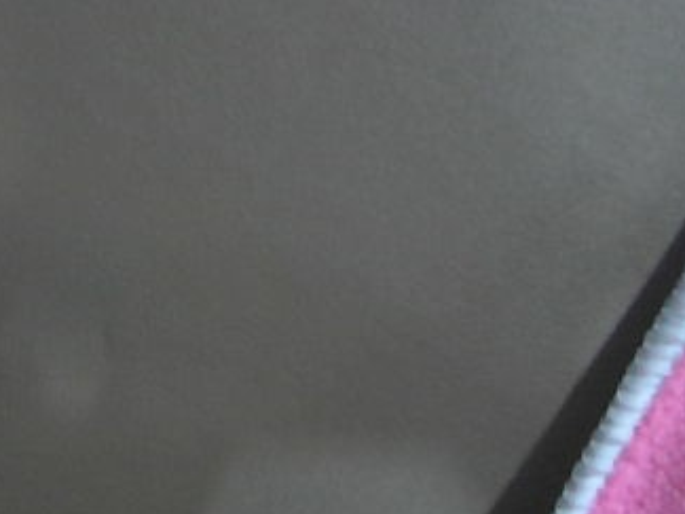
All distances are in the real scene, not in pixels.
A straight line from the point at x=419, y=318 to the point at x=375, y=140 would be 1in long.
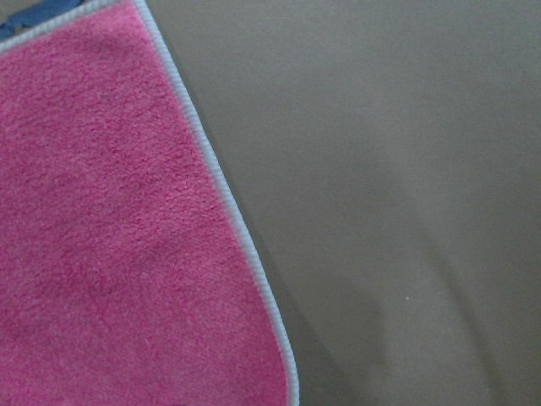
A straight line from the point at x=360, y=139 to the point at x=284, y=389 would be 5in long.
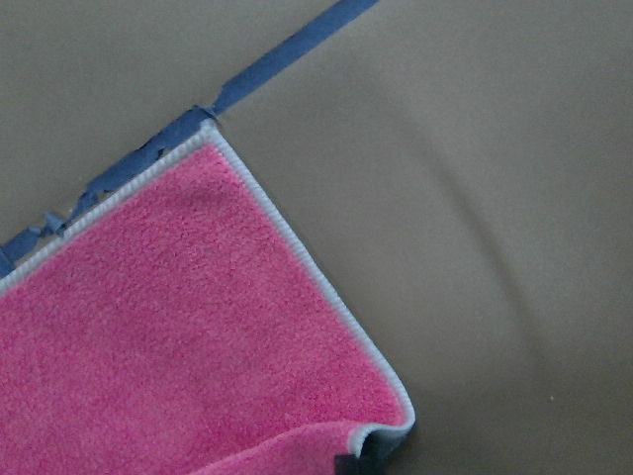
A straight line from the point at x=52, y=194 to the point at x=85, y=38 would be 3in long.
